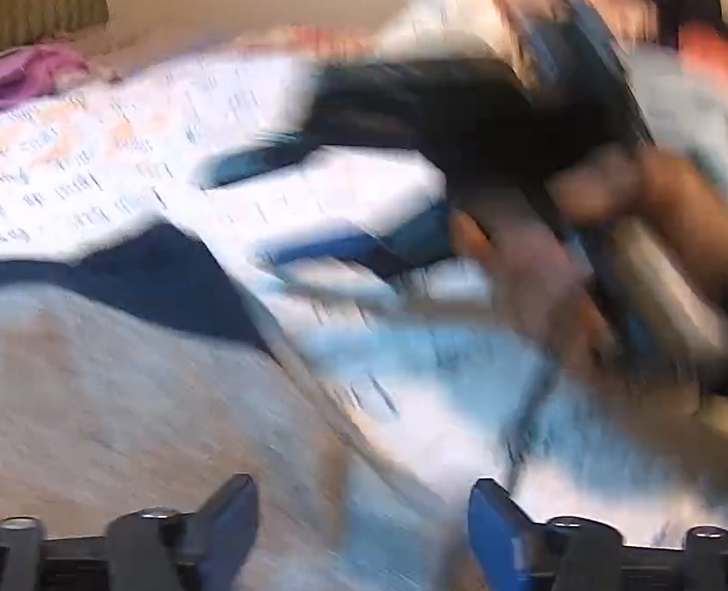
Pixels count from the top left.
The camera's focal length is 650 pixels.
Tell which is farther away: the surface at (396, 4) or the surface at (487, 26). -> the surface at (396, 4)
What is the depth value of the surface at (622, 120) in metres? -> 0.240m
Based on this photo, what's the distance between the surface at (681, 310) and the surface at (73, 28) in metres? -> 1.998m
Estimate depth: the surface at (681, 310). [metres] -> 0.216m
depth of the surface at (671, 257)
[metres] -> 0.230m
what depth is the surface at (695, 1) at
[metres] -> 0.959m
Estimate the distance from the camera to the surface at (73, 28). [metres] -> 1.725m
